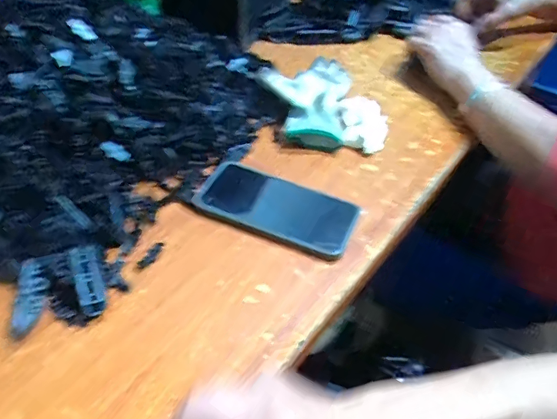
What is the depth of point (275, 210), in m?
0.476
